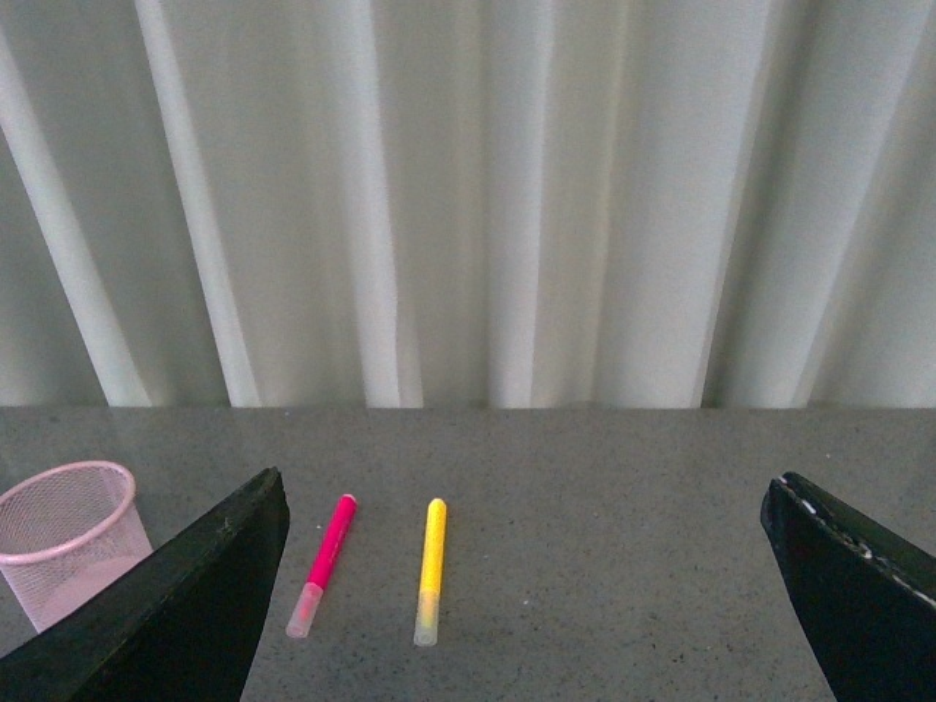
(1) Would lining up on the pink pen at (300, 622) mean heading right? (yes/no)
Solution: no
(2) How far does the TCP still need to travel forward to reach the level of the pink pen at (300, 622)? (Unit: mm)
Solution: 183
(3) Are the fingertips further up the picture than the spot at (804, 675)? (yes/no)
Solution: yes
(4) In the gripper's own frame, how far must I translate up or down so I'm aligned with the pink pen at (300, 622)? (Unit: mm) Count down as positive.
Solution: 295
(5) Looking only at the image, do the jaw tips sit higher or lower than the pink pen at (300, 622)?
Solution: higher
